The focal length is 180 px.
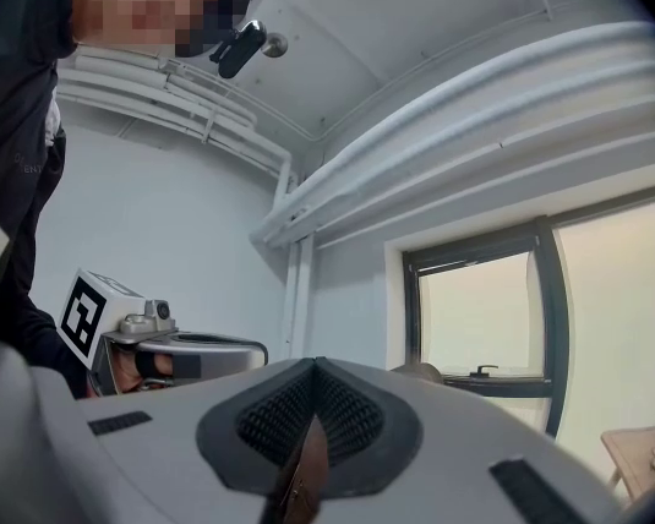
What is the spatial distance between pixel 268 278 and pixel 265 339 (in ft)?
2.000

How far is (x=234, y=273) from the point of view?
1581 millimetres

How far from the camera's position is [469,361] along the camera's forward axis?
0.908 meters

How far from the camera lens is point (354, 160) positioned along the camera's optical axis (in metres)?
0.813

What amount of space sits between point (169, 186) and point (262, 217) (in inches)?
38.15

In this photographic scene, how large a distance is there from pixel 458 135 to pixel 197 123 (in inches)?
75.28

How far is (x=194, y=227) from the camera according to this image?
139.8 centimetres

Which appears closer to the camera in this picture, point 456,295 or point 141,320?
point 141,320

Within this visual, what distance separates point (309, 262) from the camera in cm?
152.2

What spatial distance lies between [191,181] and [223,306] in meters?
1.231

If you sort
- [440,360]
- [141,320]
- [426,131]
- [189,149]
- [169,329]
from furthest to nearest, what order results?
[189,149] → [440,360] → [426,131] → [169,329] → [141,320]

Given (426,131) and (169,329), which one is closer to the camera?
(169,329)

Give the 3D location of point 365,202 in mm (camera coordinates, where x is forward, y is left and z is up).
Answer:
(1080, -229, 354)

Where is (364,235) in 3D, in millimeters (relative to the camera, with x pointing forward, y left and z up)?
(1362, -273, 195)

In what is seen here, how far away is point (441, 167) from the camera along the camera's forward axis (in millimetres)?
773

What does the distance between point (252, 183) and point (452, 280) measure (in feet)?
6.806

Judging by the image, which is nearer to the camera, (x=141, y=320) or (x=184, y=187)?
(x=141, y=320)

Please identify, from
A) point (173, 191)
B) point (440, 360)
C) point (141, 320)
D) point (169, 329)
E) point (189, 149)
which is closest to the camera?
point (141, 320)

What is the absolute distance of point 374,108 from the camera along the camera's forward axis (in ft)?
4.791

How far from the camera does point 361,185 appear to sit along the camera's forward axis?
100.5 cm

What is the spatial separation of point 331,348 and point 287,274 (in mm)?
938

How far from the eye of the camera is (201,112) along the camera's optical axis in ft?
3.571

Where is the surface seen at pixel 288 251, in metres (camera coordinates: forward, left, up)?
(2.030, 0.436, 0.118)
